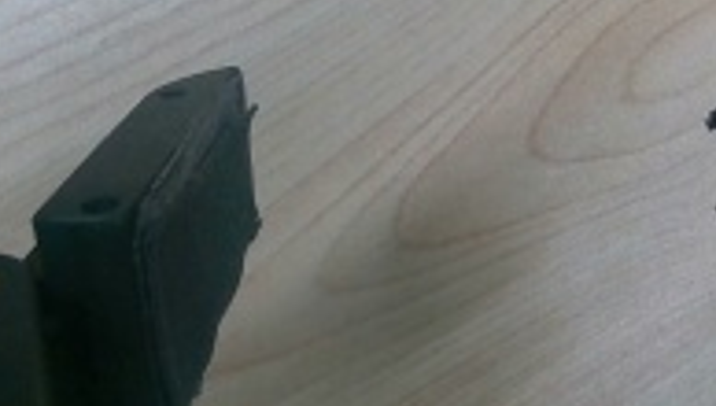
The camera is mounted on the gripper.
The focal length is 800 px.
distance camera to point 418,49: 14.7 cm
d(point 108,345, point 418,49): 8.6 cm
sensor-to-point 393,164 distance: 14.5 cm
foreground pick, point 640,278 vs point 86,190: point 86,190
dist point 9,53 to point 651,186: 11.8 cm
